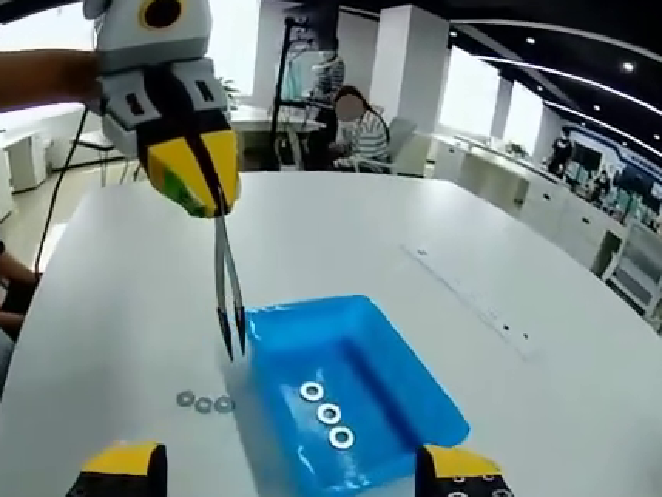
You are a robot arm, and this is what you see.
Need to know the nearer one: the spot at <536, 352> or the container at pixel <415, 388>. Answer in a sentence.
In the depth comparison of the spot at <536, 352> and the container at pixel <415, 388>, the closer one is the container at pixel <415, 388>.

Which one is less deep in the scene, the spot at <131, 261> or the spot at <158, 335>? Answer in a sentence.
Of the spot at <158, 335> and the spot at <131, 261>, the one nearer the lens is the spot at <158, 335>.

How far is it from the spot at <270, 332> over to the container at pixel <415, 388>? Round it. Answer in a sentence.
The actual distance between the spot at <270, 332> and the container at pixel <415, 388> is close to 5 inches.

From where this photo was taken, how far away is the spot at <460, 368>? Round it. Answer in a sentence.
The spot at <460, 368> lies at roughly 12 inches from the camera.

